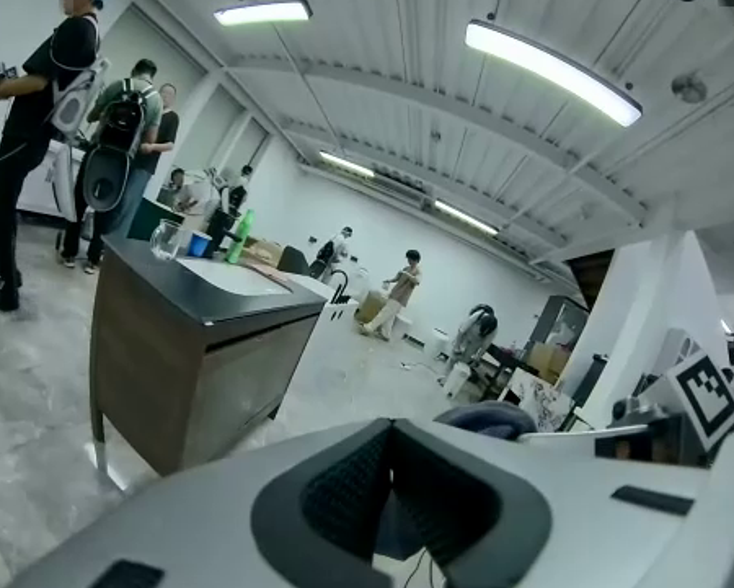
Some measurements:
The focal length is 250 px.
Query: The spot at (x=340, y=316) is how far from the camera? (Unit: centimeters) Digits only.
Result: 243.7
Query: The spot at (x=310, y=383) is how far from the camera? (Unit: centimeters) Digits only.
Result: 184.4
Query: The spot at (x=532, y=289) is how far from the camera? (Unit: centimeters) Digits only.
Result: 434.9
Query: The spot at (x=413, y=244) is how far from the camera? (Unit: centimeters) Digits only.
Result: 477.7
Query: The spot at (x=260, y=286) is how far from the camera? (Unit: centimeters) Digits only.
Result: 85.4
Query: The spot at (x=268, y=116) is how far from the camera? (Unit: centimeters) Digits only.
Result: 384.6
